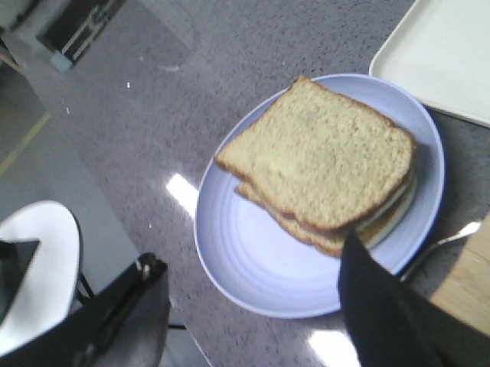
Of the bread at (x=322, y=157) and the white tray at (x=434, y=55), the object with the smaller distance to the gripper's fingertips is the bread.
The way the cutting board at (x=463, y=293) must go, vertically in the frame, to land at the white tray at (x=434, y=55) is up.
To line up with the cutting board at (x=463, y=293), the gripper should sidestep right.
